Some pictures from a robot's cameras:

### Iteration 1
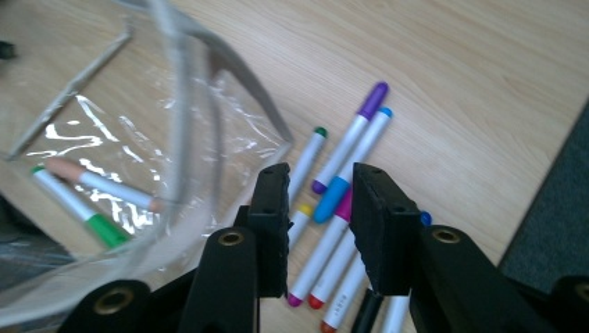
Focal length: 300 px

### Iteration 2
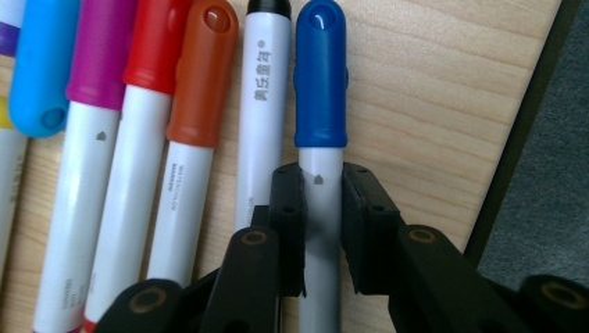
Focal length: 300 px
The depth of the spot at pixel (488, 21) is 104 mm.

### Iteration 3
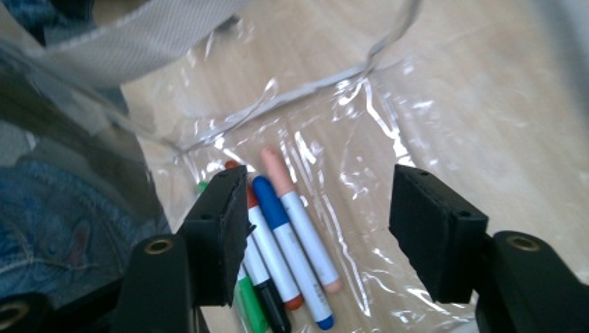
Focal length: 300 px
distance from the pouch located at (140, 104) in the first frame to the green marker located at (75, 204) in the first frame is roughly 122 mm

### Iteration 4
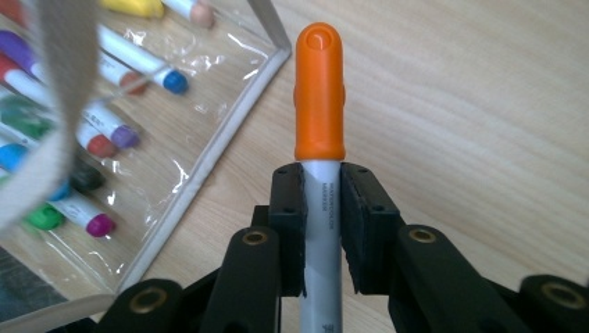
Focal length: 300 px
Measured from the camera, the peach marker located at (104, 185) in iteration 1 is 305 mm away.
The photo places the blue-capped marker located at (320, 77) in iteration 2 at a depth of 78 mm.
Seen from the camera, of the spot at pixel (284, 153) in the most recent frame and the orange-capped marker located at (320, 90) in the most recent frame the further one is the spot at pixel (284, 153) in the most recent frame.
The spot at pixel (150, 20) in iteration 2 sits 93 mm from the camera.
